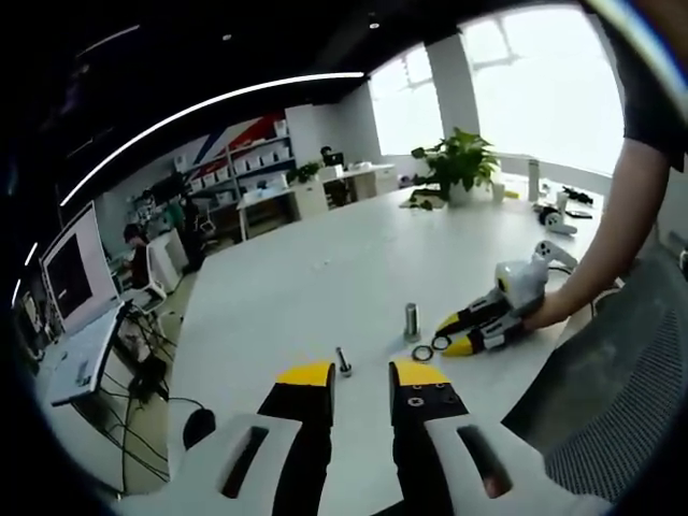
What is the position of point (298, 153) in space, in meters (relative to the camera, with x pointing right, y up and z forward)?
(-1.319, 2.405, 4.491)

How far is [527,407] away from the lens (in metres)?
0.189

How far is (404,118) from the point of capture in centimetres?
310.4

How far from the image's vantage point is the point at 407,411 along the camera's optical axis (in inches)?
2.67

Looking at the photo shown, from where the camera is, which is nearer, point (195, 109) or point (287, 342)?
point (287, 342)

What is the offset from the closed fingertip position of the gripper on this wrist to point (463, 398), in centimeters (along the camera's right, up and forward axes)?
(14.4, -13.1, 11.6)

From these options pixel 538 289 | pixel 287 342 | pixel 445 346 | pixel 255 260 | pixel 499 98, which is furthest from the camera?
pixel 499 98

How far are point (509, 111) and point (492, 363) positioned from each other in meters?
2.621

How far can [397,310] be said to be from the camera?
0.432 m

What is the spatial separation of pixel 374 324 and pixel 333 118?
220.05 inches

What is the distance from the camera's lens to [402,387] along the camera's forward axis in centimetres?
8.4

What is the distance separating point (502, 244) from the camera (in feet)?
1.877

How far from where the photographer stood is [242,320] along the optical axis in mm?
482

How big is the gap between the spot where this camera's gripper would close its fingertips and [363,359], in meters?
0.242

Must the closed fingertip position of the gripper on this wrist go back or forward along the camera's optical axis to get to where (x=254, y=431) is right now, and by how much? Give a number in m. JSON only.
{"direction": "back", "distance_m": 0.074}

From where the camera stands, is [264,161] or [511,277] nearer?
[511,277]

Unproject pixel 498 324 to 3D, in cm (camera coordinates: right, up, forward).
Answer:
(20.8, -9.2, 28.4)

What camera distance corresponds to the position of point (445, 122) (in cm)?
237.3

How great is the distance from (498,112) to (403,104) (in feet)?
5.614

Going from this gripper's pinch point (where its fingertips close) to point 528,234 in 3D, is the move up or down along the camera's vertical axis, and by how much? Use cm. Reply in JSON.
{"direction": "up", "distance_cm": 14.1}

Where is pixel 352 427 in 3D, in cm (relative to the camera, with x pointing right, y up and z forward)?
(-0.8, -21.3, 23.9)

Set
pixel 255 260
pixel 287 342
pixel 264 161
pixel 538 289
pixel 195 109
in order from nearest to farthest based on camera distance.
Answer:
pixel 538 289, pixel 287 342, pixel 255 260, pixel 195 109, pixel 264 161

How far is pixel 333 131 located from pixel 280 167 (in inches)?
61.37

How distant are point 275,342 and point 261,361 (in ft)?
0.171

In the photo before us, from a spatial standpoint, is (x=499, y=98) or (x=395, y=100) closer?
(x=499, y=98)

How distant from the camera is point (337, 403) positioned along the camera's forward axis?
27.6cm

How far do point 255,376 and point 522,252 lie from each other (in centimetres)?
70.4
